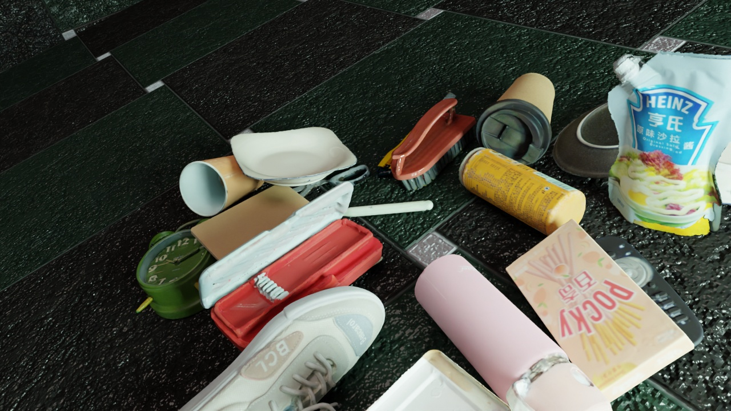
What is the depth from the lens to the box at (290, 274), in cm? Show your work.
Opposite edges: (215, 324), (368, 229)
Real size across the view: about 19.2 cm
Apparent size = sqrt((368 - 215)^2 + (324 - 229)^2) = 180 px
Focal length: about 520 px
Distance = focal length * real size / apparent size = 520 * 19.2 / 180 = 55.5 cm
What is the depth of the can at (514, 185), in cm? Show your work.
Opposite edges: (461, 164), (581, 220)
Real size across the view: about 15.3 cm
Apparent size = sqrt((581 - 461)^2 + (220 - 164)^2) = 132 px
Distance = focal length * real size / apparent size = 520 * 15.3 / 132 = 60.3 cm
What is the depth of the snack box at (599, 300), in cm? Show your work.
Opposite edges: (533, 246), (653, 374)
Real size across the view: about 15.8 cm
Apparent size = sqrt((653 - 533)^2 + (374 - 246)^2) = 175 px
Distance = focal length * real size / apparent size = 520 * 15.8 / 175 = 46.9 cm
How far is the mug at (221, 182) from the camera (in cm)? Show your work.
Opposite edges: (179, 187), (263, 181)
Real size across the view: about 12.3 cm
Apparent size = sqrt((263 - 179)^2 + (187 - 181)^2) = 84 px
Distance = focal length * real size / apparent size = 520 * 12.3 / 84 = 76.1 cm
